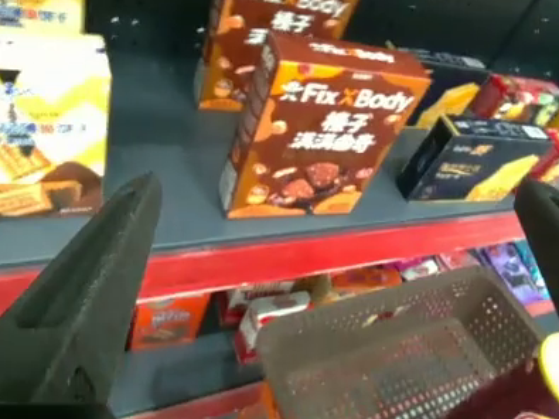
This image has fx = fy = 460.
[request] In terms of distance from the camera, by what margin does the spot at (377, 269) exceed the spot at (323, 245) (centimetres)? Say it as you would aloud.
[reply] thirty-one centimetres
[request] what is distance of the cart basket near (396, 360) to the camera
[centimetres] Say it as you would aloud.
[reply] fifty-three centimetres
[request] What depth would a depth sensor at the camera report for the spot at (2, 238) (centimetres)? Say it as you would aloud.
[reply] thirty-five centimetres
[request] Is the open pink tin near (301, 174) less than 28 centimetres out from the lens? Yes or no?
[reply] open pink tin not visible
